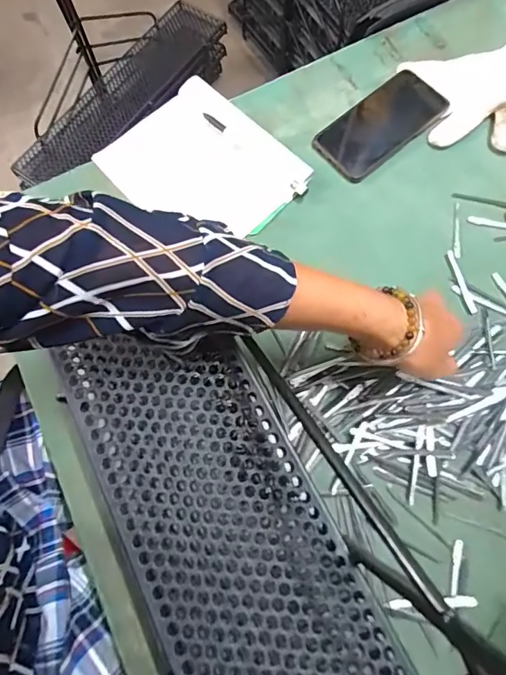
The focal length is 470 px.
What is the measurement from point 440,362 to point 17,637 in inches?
15.28

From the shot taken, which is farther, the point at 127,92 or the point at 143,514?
the point at 127,92

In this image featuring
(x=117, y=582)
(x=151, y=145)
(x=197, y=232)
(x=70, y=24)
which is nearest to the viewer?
(x=197, y=232)

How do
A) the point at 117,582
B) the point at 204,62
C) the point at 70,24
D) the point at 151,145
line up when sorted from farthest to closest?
the point at 204,62 → the point at 70,24 → the point at 151,145 → the point at 117,582

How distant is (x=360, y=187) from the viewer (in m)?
0.52

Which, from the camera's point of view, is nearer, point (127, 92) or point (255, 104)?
point (255, 104)

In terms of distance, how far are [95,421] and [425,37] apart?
608mm

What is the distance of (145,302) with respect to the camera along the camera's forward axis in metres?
0.28

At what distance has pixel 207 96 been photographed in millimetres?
509

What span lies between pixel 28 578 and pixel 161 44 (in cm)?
114.5

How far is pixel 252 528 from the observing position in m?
0.39

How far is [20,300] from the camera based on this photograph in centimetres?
22.9

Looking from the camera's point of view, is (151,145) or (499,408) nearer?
(499,408)

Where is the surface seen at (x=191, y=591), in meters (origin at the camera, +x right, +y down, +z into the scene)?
(-0.046, 0.170, 0.377)

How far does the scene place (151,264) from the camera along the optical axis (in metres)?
0.27

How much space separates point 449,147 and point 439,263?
15.1 cm

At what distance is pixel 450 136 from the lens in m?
0.53

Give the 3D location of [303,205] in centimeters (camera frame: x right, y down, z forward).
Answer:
(5.7, -15.6, 51.1)

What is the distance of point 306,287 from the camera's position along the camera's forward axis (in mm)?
312

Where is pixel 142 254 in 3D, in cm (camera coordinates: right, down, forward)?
(-6.4, -5.1, 26.0)

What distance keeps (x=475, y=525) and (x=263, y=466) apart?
0.665ft

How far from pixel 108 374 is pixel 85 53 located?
0.90m

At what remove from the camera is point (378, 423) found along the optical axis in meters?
0.46
